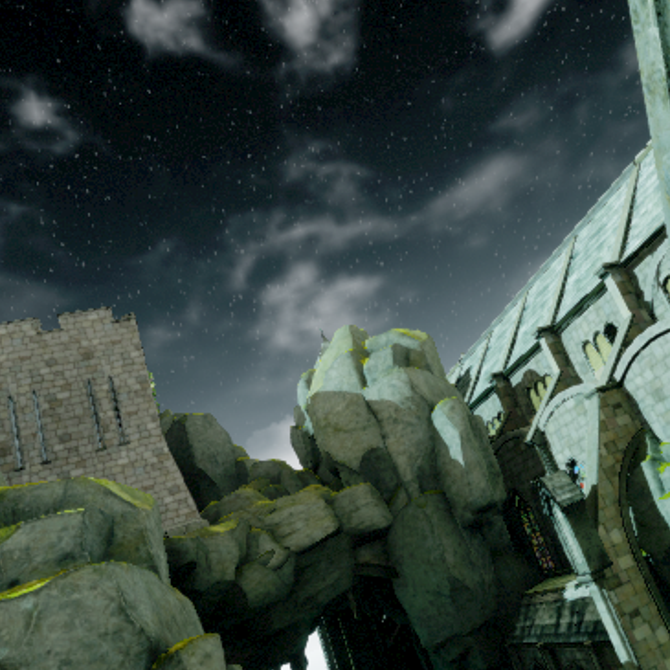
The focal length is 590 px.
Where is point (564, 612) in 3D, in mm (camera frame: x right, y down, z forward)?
(9290, 11217, 22096)

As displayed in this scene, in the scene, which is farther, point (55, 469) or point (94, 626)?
point (55, 469)

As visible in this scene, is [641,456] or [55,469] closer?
[641,456]

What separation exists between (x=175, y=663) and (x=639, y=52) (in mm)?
16240

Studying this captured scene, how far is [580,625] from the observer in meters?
20.6

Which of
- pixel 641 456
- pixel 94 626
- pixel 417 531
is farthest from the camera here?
pixel 417 531

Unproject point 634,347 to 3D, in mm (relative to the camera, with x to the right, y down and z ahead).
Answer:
(11155, 495, 20386)

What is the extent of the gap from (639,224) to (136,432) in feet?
82.8

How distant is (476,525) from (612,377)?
10.2 m

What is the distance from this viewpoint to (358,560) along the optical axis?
27341 mm

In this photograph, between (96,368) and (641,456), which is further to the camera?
(96,368)

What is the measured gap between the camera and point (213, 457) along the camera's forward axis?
3901 centimetres

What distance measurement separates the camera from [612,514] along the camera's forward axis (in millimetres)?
18936

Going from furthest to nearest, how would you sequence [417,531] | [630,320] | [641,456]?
[417,531]
[630,320]
[641,456]

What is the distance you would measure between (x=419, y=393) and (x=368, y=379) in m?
3.64

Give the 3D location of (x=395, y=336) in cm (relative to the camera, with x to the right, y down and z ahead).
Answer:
(359, 17, 3283)

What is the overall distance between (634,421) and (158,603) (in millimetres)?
17160

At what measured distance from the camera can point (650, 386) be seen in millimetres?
20069

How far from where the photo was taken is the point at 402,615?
3046 cm

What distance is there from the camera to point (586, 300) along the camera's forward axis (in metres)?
26.7

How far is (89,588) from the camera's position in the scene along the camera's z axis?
587 inches

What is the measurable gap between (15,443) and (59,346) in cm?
498

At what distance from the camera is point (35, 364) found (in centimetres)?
3027
